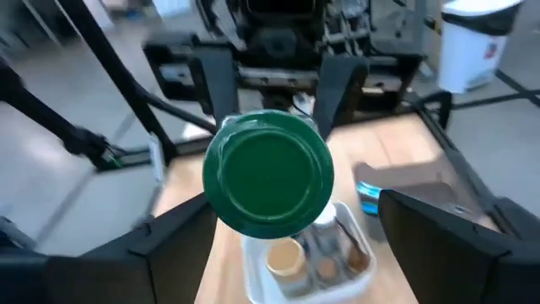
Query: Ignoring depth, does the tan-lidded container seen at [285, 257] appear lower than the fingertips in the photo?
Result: yes
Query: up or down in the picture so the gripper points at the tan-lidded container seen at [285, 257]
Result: down
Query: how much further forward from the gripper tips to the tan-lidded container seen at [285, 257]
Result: 22.8 cm
